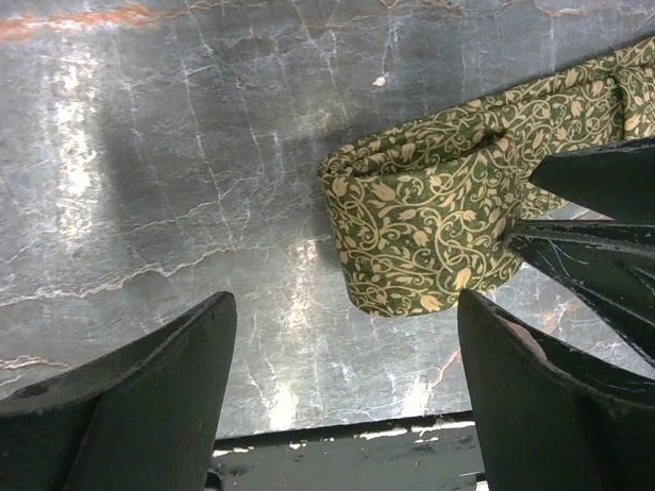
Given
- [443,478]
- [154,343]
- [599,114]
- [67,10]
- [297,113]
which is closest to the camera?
[154,343]

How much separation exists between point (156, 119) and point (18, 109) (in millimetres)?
39

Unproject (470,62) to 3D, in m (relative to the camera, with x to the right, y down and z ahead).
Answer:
(0.058, -0.074, 0.181)

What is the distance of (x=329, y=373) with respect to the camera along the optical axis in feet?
0.700

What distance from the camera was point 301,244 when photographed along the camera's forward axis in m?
0.187

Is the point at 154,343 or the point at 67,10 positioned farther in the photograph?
the point at 67,10

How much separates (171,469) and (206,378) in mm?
26

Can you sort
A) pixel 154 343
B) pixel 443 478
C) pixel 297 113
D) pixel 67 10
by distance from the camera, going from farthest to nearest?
pixel 443 478 → pixel 297 113 → pixel 67 10 → pixel 154 343

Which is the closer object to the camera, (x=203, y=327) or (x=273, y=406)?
(x=203, y=327)

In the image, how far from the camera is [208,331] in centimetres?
12.0

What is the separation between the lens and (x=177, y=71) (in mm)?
153

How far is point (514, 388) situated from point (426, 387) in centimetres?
14.7

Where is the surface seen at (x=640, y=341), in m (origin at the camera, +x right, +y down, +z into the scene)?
(0.097, 0.030, 0.136)

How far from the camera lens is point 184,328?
0.356ft

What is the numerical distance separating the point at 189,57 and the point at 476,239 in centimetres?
11.2

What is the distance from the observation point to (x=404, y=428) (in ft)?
0.791

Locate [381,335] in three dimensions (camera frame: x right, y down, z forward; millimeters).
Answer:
(25, 42, 215)

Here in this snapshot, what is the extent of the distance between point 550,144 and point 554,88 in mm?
23

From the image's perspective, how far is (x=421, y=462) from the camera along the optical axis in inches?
9.99

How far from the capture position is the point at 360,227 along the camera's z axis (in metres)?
0.150

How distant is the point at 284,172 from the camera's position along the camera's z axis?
17.5cm

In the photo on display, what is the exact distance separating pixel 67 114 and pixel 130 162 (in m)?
0.023

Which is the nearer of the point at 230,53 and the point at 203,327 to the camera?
the point at 203,327
